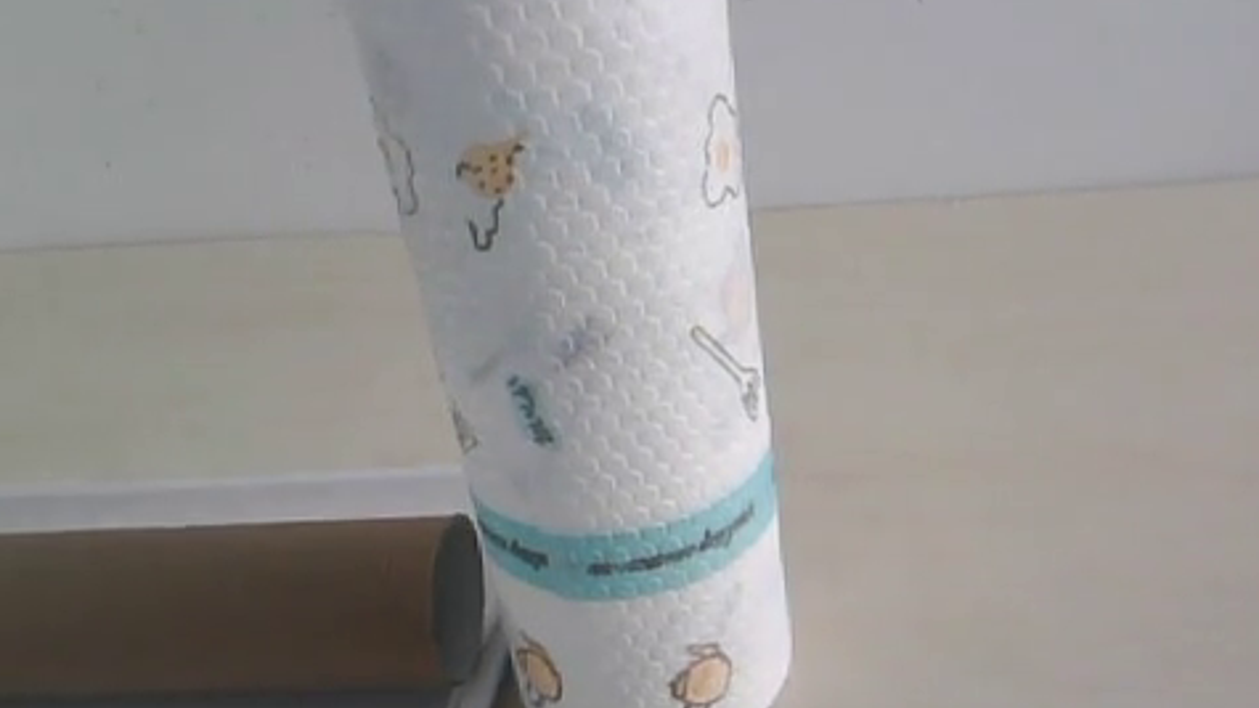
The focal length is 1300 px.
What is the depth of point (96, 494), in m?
0.501
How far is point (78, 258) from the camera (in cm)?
72.5
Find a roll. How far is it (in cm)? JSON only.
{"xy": [589, 324], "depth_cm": 29.2}
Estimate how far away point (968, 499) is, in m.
0.453
